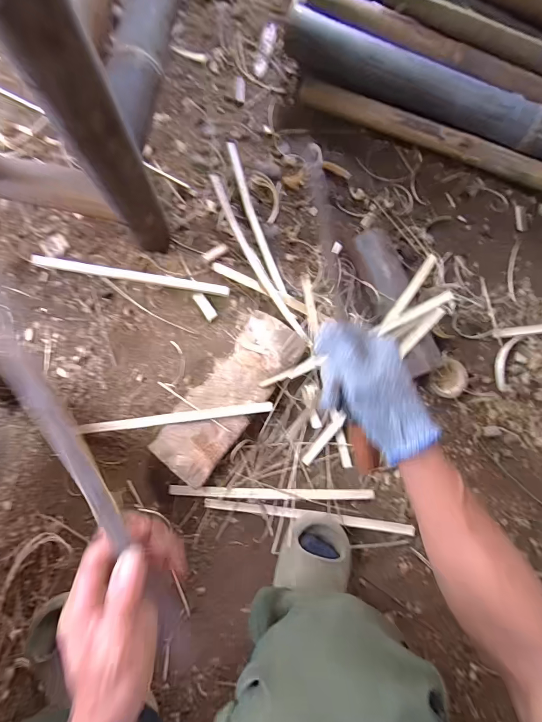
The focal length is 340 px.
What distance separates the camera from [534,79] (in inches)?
22.36

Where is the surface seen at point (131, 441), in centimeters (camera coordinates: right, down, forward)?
(-23.0, 13.2, 55.5)

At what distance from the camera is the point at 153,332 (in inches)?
23.35

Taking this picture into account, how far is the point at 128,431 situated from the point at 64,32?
0.478 meters

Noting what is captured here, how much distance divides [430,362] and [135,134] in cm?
57.5

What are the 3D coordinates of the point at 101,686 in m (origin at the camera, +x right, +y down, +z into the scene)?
(-0.112, 0.215, 0.223)

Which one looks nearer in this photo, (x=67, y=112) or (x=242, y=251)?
(x=67, y=112)

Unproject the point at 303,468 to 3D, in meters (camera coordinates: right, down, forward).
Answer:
(0.056, 0.185, 0.580)

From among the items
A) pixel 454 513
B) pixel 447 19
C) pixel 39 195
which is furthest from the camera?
pixel 447 19

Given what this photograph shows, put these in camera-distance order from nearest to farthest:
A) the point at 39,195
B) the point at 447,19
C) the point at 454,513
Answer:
the point at 454,513
the point at 39,195
the point at 447,19

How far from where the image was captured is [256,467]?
56.6 cm

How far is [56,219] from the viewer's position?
618mm

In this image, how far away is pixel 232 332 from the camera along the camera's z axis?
23.86 inches

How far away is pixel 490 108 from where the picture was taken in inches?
23.38

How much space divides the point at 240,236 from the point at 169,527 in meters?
0.508

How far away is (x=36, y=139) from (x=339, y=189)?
57.9cm

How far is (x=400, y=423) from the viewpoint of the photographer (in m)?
0.301

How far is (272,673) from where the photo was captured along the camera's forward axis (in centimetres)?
19.0

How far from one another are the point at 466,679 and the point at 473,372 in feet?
1.647

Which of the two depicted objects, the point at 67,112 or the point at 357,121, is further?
the point at 357,121

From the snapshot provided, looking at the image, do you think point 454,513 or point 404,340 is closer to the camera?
point 454,513

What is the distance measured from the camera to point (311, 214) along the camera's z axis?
66.6 cm

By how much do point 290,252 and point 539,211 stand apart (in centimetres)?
53.0
